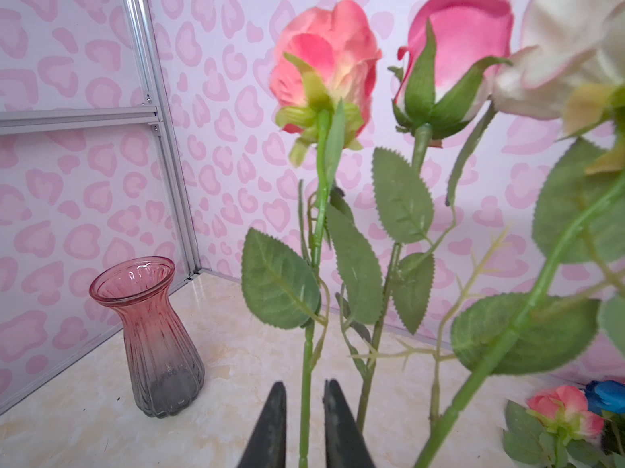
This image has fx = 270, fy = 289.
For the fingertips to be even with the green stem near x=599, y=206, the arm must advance 0.024 m.
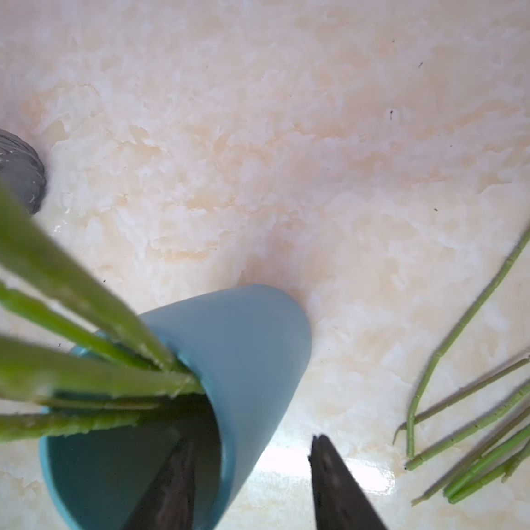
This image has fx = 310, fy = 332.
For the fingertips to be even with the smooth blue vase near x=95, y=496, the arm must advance 0.006 m.
